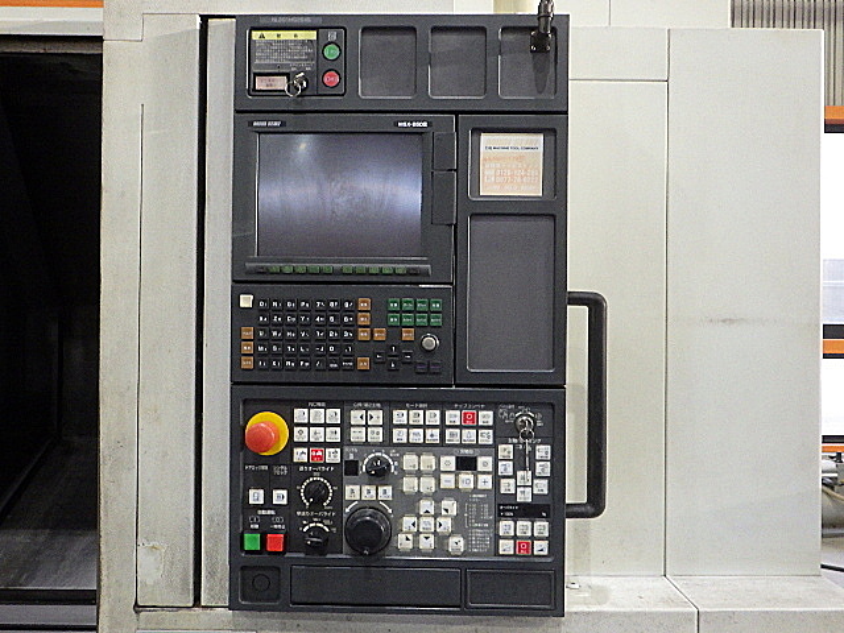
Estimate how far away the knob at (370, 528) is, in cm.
89.9
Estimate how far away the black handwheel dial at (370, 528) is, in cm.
89.9
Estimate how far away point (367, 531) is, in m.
0.882
